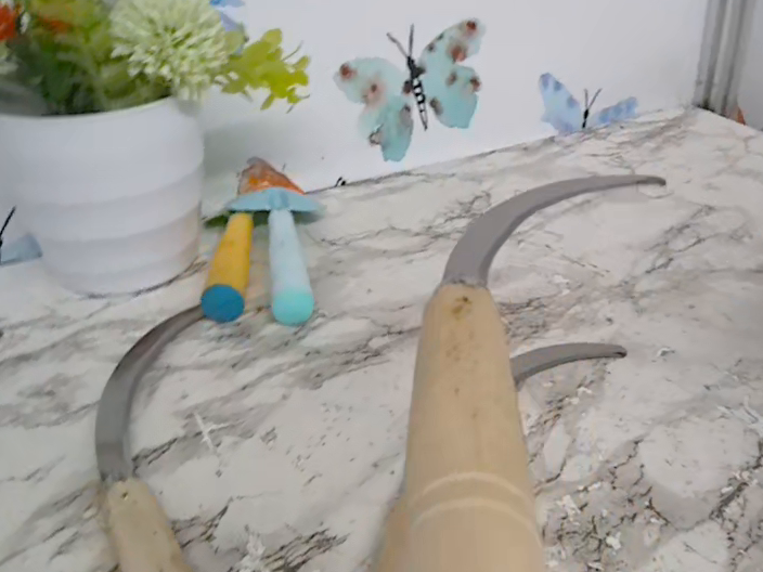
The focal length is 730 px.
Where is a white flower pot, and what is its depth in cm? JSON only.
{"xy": [97, 177], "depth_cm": 41.0}
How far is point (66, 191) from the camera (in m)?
0.407
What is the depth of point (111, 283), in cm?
44.9
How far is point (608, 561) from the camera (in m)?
0.303
